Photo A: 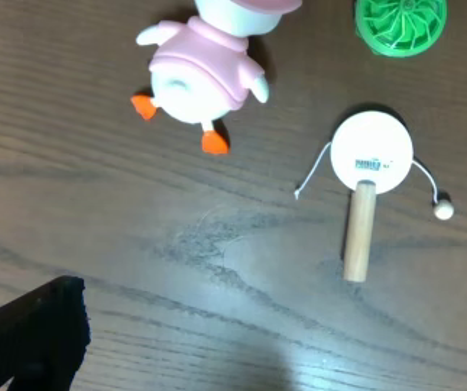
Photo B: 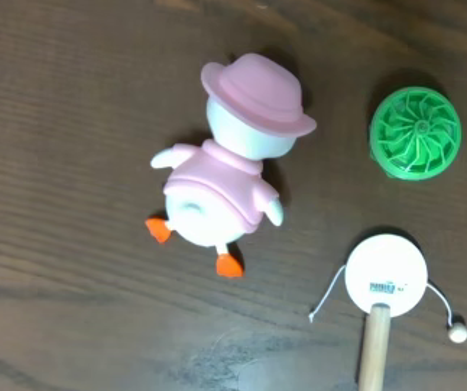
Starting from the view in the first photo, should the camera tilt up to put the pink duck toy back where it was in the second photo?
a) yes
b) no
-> a) yes
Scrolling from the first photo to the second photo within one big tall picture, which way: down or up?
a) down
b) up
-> b) up
